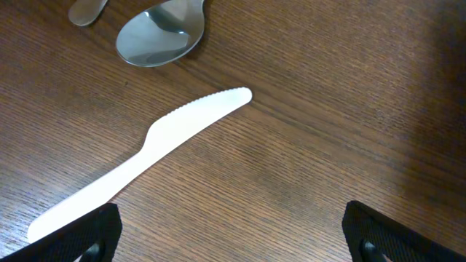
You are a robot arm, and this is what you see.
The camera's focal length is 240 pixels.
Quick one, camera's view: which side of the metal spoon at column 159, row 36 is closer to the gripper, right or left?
right
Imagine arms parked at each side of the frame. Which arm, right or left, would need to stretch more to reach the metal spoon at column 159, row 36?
right
